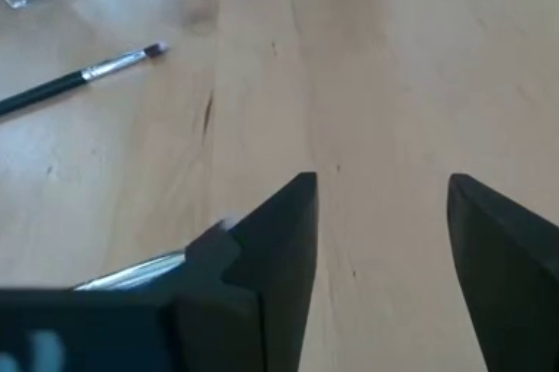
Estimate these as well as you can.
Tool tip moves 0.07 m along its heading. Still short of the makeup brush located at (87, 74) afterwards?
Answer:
yes
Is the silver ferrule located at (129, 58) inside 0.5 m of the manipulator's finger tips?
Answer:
yes
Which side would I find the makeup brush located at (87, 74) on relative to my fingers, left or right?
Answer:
left
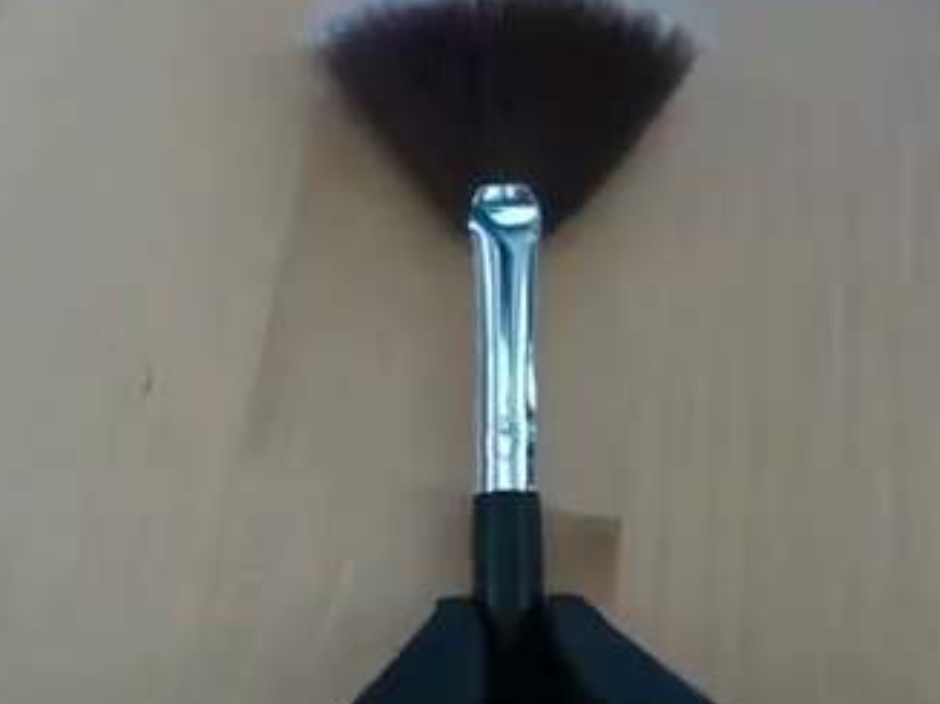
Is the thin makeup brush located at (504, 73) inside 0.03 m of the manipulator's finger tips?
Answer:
no
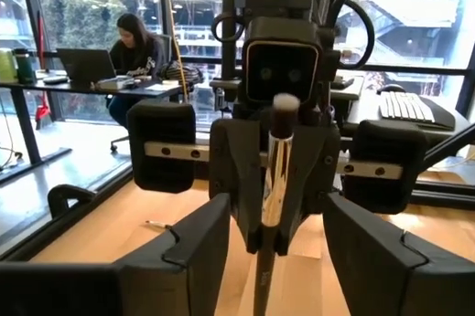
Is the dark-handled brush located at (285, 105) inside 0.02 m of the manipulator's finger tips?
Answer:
no
